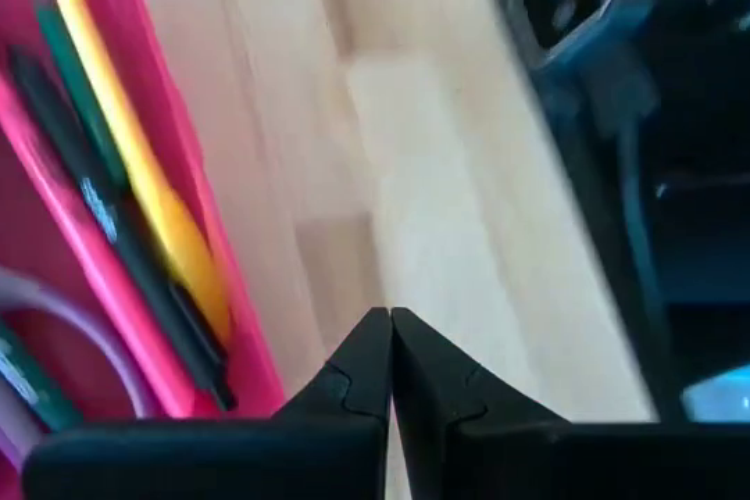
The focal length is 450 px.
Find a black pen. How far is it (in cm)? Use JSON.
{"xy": [185, 325], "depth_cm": 15.5}
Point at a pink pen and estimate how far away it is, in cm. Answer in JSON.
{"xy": [107, 275], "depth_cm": 15.2}
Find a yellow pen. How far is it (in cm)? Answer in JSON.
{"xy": [178, 235], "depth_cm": 16.1}
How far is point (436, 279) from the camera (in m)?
0.200
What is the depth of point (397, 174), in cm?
20.9
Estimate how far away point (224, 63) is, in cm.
19.8
